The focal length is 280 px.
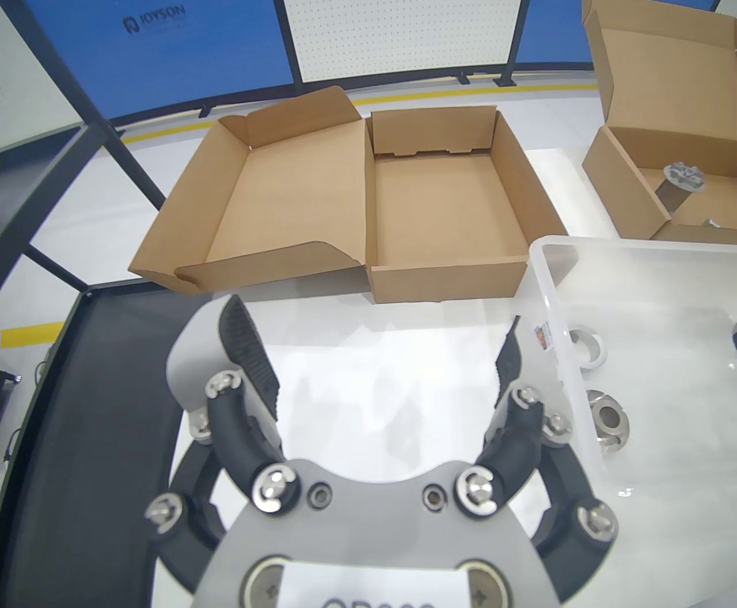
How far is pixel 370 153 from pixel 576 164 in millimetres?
346

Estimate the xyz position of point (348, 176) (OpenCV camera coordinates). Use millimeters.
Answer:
(-22, -173, 365)

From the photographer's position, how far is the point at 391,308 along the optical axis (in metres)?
0.320

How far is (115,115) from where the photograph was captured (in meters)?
1.443

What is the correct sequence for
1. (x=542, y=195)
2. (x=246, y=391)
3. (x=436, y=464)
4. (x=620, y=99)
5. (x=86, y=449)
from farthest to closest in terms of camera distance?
(x=86, y=449), (x=620, y=99), (x=542, y=195), (x=436, y=464), (x=246, y=391)

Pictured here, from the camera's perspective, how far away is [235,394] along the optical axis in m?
0.081

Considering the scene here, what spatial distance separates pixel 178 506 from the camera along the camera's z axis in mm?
67

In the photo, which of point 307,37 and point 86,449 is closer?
point 86,449

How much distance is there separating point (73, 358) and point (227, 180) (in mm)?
538

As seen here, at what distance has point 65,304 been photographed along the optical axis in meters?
0.903

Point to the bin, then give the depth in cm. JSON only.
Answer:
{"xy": [554, 254], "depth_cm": 25.0}

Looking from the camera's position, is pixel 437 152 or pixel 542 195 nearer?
pixel 542 195

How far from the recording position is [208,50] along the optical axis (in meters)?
1.229

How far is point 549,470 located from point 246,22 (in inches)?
70.61

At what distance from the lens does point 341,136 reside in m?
0.415

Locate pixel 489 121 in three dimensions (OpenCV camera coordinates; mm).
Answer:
(201, -298, 432)

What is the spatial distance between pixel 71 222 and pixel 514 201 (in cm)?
171.5

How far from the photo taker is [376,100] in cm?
144.9
